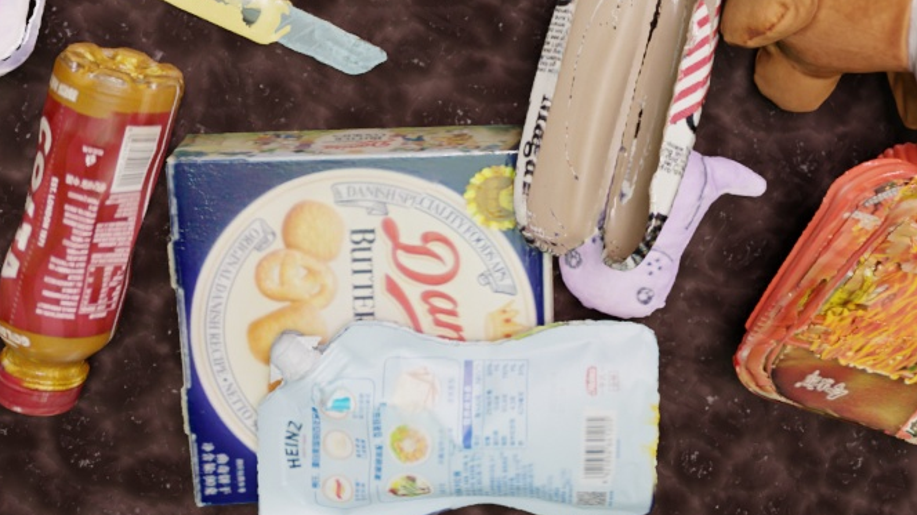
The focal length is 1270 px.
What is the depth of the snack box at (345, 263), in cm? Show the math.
Opposite edges: (177, 316), (553, 316)
True size ~ 18.7 cm
Apparent size = 553 - 177 = 376 px
Depth = focal length * true size / apparent size = 1270 * 18.7 / 376 = 63.2 cm
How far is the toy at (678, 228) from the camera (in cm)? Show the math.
Opposite edges: (583, 305), (751, 170)
True size ~ 10.9 cm
Apparent size = sqrt((751 - 583)**2 + (305 - 170)**2) = 216 px
Depth = focal length * true size / apparent size = 1270 * 10.9 / 216 = 64.1 cm
